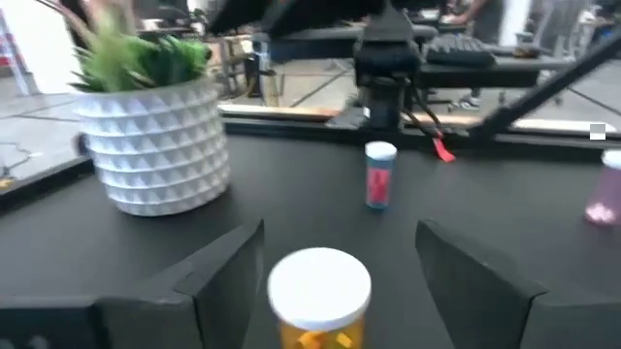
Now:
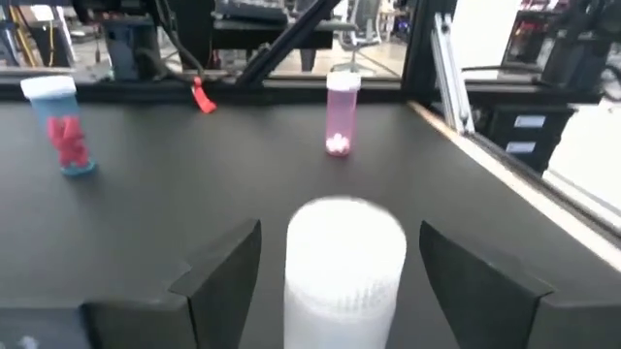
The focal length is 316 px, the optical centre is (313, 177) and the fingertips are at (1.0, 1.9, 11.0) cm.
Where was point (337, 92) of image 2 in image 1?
[612, 169]
